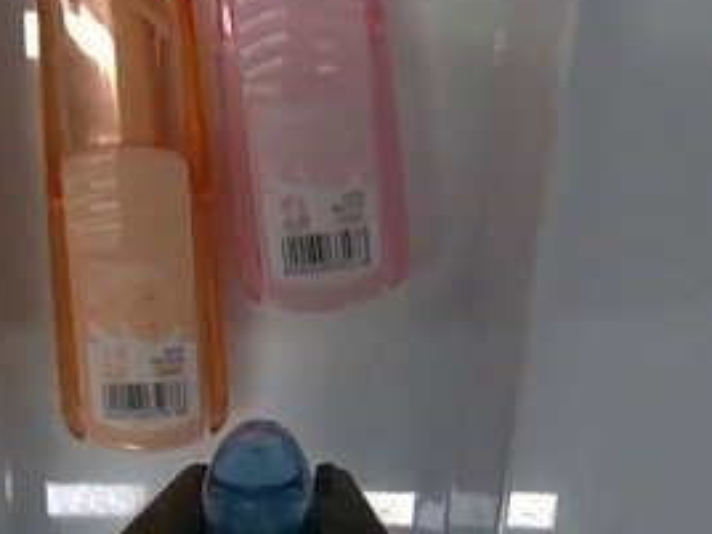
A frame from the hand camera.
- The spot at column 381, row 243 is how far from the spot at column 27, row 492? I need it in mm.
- approximately 76 mm
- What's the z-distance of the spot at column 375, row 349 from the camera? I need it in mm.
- approximately 176 mm
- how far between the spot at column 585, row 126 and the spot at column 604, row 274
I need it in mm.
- approximately 25 mm
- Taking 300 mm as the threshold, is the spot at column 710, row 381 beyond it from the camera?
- no
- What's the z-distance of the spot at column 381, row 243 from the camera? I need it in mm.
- approximately 160 mm
